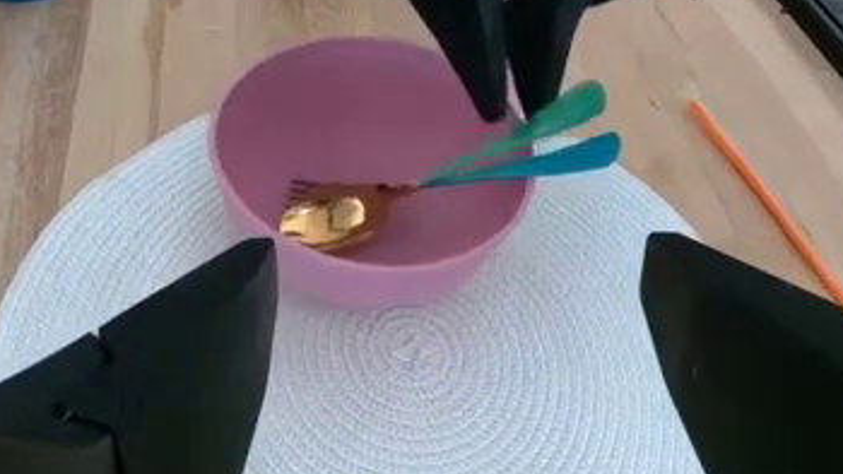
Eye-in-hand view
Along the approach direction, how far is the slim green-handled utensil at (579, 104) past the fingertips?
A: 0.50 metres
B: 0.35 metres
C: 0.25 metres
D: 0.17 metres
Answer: C: 0.25 metres
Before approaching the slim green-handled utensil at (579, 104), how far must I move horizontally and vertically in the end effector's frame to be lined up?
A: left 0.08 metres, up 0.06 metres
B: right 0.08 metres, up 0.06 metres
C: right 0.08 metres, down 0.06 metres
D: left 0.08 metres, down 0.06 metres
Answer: C: right 0.08 metres, down 0.06 metres
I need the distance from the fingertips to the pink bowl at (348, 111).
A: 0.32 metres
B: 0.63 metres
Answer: A: 0.32 metres
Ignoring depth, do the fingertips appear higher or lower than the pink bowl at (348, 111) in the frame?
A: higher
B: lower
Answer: B: lower
